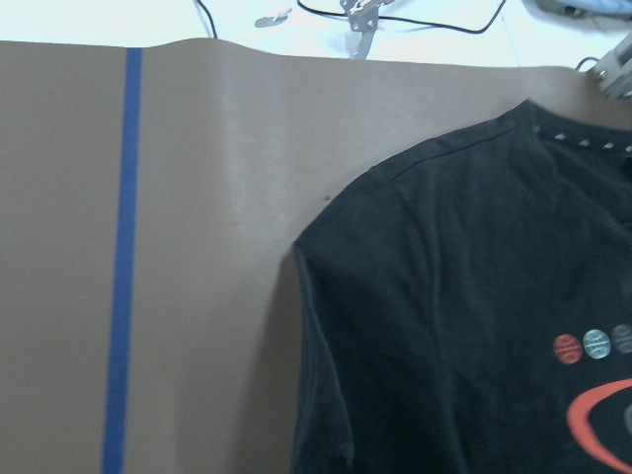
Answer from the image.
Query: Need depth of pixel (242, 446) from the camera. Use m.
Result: 0.229 m
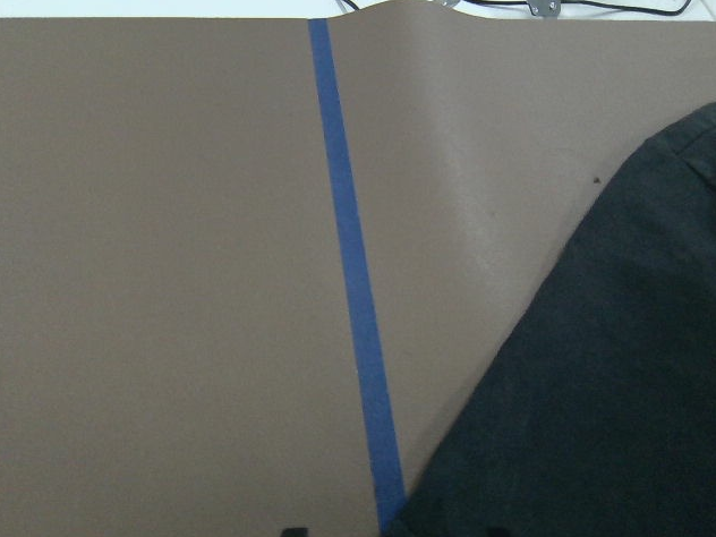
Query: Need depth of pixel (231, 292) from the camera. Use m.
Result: 0.201 m
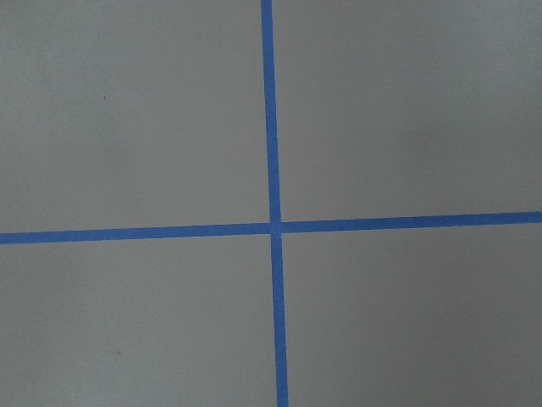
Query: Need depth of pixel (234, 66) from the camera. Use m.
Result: 0.361 m
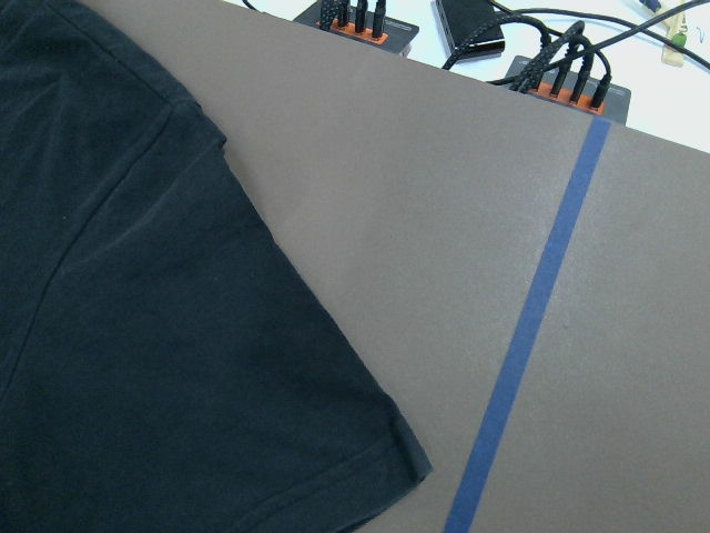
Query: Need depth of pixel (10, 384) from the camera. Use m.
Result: 0.237 m
